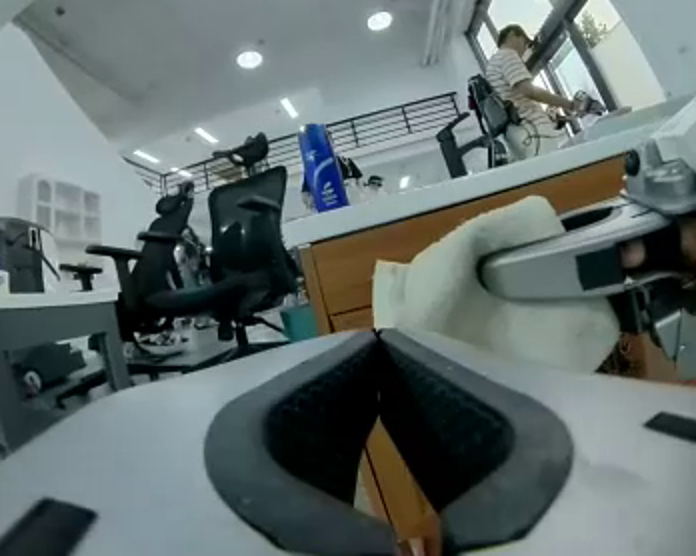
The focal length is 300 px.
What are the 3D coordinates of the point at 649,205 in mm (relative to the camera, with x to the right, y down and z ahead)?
(158, -27, 113)

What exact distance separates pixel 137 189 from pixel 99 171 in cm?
90.1

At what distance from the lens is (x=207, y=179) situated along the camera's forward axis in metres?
7.008

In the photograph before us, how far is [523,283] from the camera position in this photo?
5.97 inches

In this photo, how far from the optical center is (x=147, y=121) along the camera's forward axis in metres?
6.808

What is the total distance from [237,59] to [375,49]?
3.320 m

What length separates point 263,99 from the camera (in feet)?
22.800

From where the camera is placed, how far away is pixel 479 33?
4574mm

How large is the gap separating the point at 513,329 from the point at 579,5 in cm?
462.3

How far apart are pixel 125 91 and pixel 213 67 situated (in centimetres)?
241.4

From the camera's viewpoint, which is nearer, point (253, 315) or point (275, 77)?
point (253, 315)

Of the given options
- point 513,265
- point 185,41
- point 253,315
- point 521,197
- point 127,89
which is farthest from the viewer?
point 127,89

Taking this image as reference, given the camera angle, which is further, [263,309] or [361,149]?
[361,149]

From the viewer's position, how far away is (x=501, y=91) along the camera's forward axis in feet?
4.842

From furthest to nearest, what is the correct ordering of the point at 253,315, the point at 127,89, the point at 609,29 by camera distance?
1. the point at 127,89
2. the point at 609,29
3. the point at 253,315

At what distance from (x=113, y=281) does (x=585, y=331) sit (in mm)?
4520

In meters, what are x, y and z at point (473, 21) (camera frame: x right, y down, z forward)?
(2.674, -5.335, 4.507)

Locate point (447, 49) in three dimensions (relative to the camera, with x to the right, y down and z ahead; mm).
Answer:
(2337, -5300, 5469)

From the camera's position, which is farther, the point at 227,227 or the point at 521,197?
the point at 227,227

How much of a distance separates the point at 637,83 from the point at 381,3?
5.080 meters

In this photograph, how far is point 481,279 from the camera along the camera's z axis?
167 millimetres

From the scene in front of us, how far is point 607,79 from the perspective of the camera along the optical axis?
7.773 feet

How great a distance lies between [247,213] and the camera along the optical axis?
1568 mm
